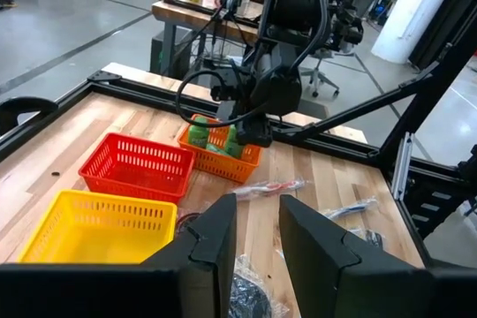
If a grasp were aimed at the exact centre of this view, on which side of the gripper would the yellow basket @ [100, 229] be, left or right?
left

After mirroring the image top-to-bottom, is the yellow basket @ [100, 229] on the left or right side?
left

